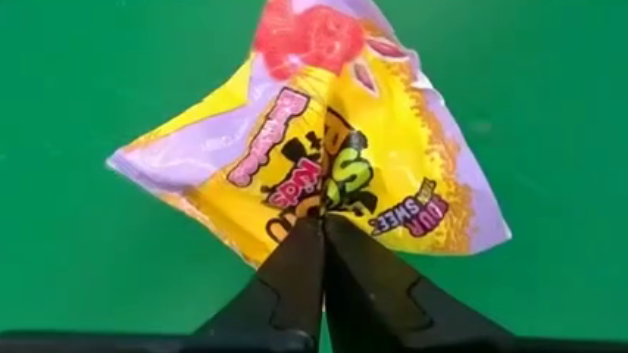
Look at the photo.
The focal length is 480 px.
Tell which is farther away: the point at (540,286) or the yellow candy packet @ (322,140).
point at (540,286)
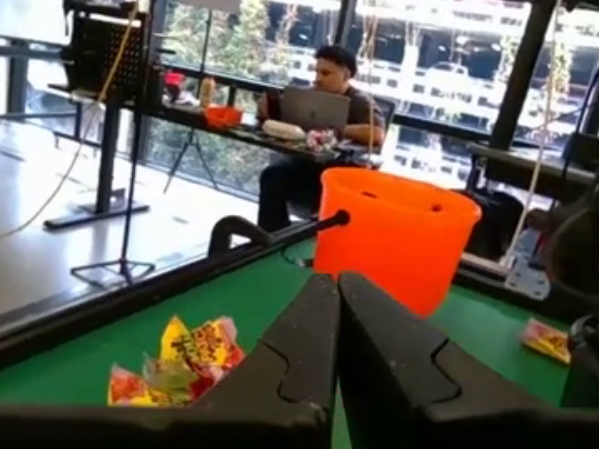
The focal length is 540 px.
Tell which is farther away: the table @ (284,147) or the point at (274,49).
point at (274,49)
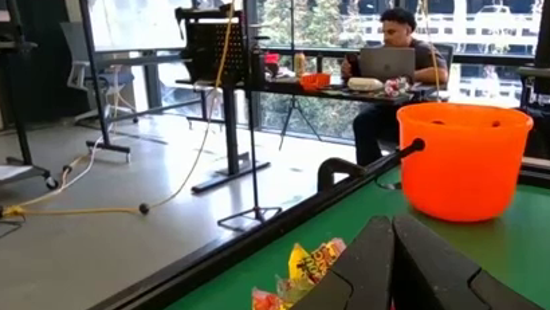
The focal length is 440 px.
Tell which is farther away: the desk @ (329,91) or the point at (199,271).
desk @ (329,91)
